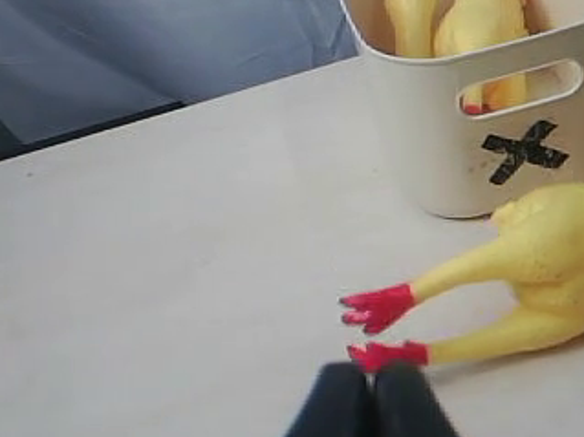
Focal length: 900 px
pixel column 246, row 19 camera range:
0.947 meters
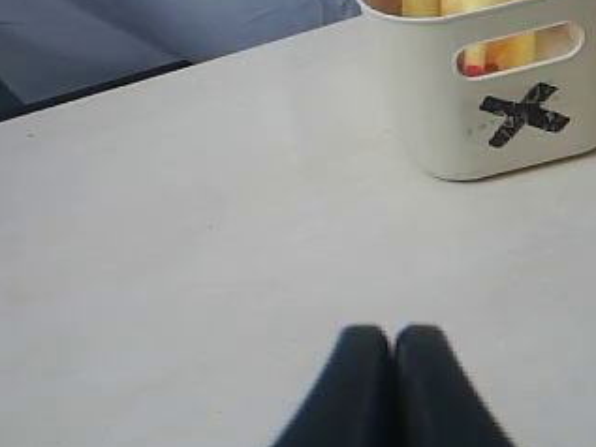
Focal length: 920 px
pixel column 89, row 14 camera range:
1.052 meters
